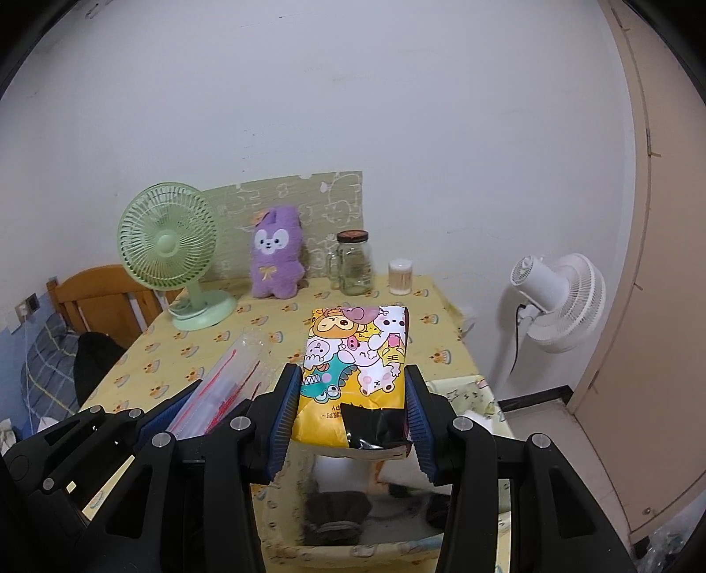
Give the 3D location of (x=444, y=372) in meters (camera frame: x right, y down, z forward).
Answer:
(0.144, 0.106, 0.394)

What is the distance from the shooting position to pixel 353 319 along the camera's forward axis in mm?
135

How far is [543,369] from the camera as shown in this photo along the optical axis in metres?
0.960

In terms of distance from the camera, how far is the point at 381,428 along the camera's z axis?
97 millimetres

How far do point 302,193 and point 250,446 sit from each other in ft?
2.175

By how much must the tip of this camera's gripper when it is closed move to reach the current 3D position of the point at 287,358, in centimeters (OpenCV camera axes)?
(-10.8, 5.7, 31.9)

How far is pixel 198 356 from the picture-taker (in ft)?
1.487

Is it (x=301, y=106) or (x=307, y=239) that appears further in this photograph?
(x=307, y=239)

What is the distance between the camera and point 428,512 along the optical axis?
190 mm

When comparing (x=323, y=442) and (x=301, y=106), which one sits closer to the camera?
(x=323, y=442)

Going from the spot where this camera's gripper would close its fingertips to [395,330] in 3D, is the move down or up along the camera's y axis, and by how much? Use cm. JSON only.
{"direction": "up", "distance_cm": 2.4}

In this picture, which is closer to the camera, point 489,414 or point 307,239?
point 489,414

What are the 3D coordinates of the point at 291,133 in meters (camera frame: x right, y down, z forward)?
(-0.147, -0.421, 0.566)

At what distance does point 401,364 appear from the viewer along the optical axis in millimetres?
114

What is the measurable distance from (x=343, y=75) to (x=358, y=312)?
0.666m

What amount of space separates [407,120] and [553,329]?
641 millimetres

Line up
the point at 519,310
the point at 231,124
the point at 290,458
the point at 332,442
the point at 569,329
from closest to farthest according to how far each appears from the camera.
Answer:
the point at 332,442 → the point at 290,458 → the point at 569,329 → the point at 231,124 → the point at 519,310

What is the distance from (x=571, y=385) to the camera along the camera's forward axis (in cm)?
100.6

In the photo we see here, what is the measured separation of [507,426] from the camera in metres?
0.187

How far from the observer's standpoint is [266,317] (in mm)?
571

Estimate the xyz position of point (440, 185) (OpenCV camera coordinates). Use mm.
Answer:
(230, -304, 629)

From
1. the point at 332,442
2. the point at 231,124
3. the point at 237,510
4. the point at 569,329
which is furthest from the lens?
the point at 231,124

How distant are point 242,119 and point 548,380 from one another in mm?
1540

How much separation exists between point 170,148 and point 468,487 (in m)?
0.879

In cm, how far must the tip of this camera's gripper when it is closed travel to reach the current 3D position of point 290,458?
12.8

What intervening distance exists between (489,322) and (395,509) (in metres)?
0.754

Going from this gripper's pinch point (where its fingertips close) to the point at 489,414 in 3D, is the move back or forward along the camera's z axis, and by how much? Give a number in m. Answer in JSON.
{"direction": "forward", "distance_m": 0.084}
